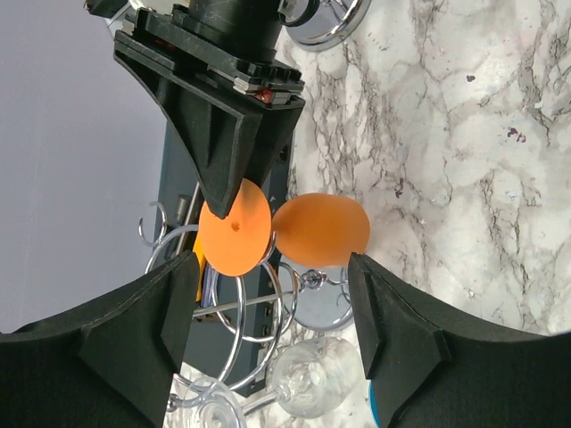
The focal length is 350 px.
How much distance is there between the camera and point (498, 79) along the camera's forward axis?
37.8 centimetres

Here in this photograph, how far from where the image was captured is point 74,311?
86 mm

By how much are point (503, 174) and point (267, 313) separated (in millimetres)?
367

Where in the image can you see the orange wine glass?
(320,230)

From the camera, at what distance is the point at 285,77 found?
0.226 metres

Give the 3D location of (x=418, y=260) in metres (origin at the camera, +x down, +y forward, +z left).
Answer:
(0.051, 0.418, -0.156)

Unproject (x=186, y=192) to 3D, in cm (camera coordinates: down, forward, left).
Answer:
(-4.8, 63.2, 18.5)

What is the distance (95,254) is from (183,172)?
22.8cm

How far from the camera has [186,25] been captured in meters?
0.201

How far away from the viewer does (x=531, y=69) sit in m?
0.360

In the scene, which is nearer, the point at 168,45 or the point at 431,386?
the point at 431,386

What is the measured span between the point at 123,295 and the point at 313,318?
409 mm

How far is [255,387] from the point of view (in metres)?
0.532

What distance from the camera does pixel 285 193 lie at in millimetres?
543

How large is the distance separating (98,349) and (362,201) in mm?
422

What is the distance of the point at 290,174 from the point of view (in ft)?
1.786

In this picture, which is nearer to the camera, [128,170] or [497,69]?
[497,69]

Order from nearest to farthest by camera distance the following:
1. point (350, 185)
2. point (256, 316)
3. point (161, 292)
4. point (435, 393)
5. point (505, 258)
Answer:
point (435, 393), point (161, 292), point (505, 258), point (350, 185), point (256, 316)
